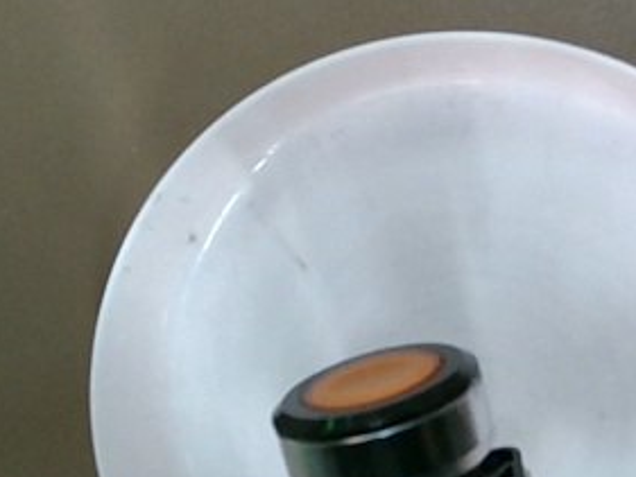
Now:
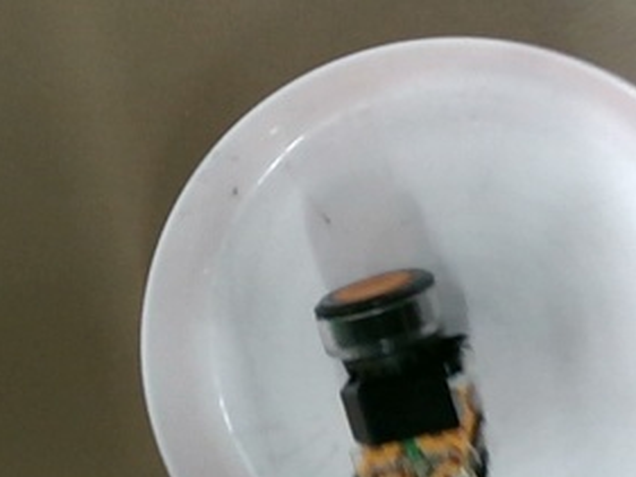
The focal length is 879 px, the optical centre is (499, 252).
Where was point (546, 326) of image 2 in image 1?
[575, 378]
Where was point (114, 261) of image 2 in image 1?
[64, 328]
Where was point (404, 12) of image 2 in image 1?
[376, 9]
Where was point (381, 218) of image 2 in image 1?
[366, 259]
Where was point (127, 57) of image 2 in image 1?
[61, 89]
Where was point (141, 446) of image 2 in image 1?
out of view
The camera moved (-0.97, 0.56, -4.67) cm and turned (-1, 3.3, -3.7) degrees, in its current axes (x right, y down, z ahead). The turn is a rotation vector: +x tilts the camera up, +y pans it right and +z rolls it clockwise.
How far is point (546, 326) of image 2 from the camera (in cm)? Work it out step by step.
Match in image 1: (575, 378)
Lens distortion: small
Corrected for the turn = (575, 378) rotated by (1, -3.3, 3.7) degrees = (516, 365)
Disparity in y = 365 - 326 = 39 px
Pixels from centre = 365 - 252 = 113 px
Depth = (focal length * move down - pixels from centre * move ahead) / disparity = (879 * 0.56 - 113 * (-4.67)) / 39 = (492.24 - (-527.71)) / 39 = 1019.95 / 39 = 26.2 cm
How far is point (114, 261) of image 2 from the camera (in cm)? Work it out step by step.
Match in image 1: (64, 328)
Lens distortion: small
Corrected for the turn = (64, 328) rotated by (1, -3.3, 3.7) degrees = (-4, 284)
Disparity in x = -4 - 114 = -118 px
Pixels from centre = -4 - 499 = -503 px
Depth = (focal length * move right - pixels from centre * move ahead) / disparity = (879 * (-0.97) - (-503) * (-4.67)) / (-118) = (-852.63 - 2349.01) / (-118) = -3201.64 / (-118) = 27.1 cm
